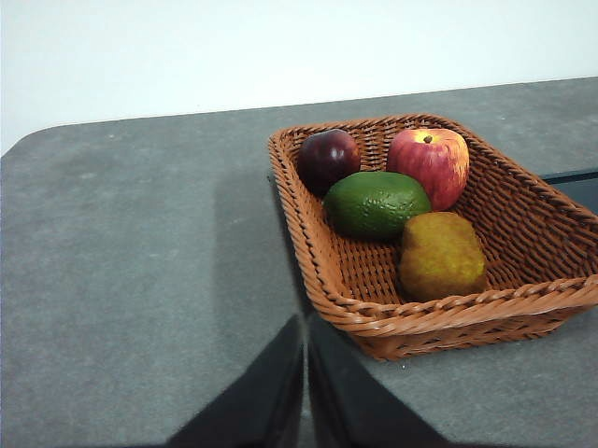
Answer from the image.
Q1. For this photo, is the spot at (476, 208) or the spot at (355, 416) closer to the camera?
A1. spot at (355, 416)

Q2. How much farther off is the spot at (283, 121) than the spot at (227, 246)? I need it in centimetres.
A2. 27.3

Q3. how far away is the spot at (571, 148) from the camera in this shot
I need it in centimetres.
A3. 52.2

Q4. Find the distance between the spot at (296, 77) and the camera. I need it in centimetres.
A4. 69.1

